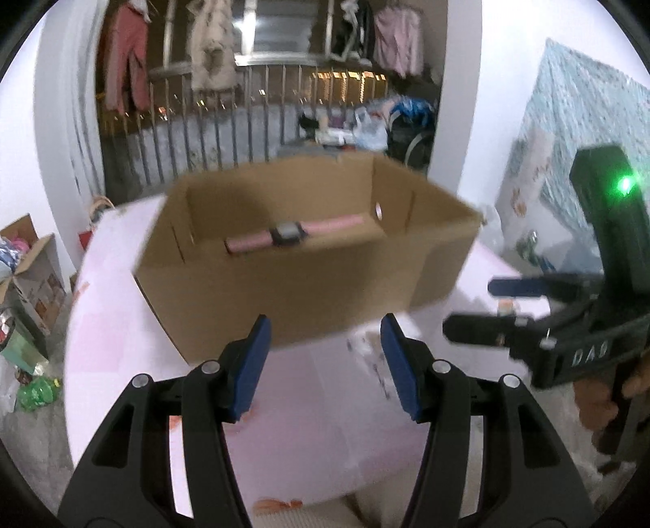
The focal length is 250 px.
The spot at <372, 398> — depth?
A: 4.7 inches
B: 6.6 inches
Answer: B
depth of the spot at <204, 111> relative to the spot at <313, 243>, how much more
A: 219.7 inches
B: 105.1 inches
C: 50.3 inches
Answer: C
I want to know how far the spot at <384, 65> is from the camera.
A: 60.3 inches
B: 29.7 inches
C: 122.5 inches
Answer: A
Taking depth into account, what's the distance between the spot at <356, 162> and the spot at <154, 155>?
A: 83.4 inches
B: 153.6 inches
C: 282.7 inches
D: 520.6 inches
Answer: A
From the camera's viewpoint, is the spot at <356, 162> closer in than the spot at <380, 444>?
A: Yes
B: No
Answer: B
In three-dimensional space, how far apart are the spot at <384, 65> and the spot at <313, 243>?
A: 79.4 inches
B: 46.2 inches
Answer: A
